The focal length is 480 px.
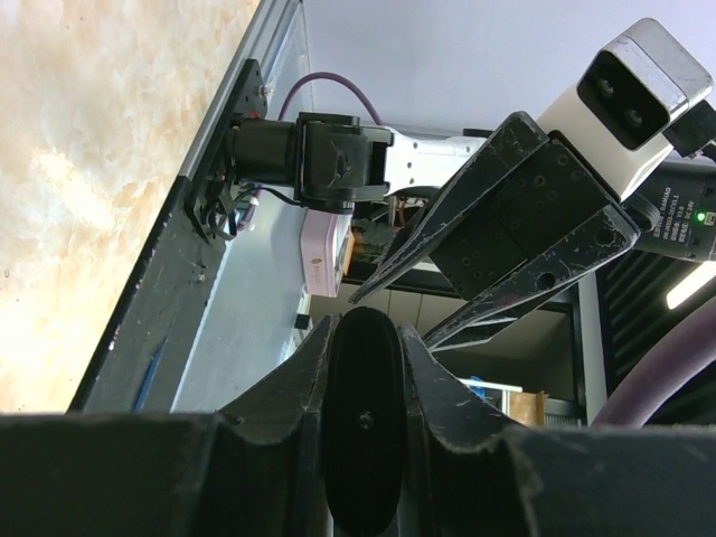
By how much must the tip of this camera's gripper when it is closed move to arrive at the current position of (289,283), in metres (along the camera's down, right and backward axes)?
(0.006, -0.117, -0.668)

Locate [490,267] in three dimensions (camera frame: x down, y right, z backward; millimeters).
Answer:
(0, 74, -271)

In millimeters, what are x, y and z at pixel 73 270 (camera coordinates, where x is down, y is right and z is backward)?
(1, -164, -278)

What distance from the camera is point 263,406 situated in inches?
3.24

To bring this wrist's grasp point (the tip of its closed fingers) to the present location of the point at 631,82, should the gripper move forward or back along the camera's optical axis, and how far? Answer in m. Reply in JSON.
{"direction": "forward", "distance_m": 0.047}

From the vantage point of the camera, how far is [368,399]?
0.323 feet

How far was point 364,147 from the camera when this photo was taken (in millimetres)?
427

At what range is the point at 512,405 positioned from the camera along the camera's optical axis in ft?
12.261

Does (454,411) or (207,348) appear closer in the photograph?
(454,411)

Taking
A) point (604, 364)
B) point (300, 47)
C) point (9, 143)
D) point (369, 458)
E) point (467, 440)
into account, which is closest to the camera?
point (467, 440)

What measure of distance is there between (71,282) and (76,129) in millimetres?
86

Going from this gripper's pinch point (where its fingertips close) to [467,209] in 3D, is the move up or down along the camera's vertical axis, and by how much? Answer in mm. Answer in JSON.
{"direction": "up", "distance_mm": 49}

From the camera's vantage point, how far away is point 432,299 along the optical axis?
4.653 m

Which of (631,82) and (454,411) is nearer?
(454,411)

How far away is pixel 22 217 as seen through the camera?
0.777 feet

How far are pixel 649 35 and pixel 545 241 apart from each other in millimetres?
100

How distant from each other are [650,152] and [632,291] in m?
4.302

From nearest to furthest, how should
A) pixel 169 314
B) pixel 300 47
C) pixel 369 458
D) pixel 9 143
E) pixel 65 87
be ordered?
1. pixel 369 458
2. pixel 9 143
3. pixel 65 87
4. pixel 169 314
5. pixel 300 47

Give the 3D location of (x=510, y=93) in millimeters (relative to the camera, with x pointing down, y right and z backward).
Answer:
(-271, 237, -742)

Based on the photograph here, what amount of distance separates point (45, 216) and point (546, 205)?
0.259 metres

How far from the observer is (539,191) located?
0.801 ft

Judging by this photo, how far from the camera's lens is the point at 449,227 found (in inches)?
9.60

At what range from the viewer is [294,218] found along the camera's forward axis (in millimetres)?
790

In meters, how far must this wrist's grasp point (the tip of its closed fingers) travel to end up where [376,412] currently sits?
0.053

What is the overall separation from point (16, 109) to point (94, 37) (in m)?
0.072

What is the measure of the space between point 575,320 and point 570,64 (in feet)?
13.552

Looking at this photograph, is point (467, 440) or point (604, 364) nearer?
point (467, 440)
